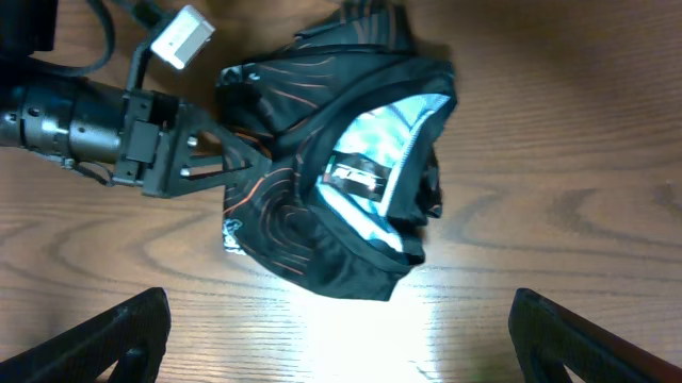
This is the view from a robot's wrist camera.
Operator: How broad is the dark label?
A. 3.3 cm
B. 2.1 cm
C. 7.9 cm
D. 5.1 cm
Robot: A. 3.3 cm
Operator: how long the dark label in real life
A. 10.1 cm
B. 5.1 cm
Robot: B. 5.1 cm
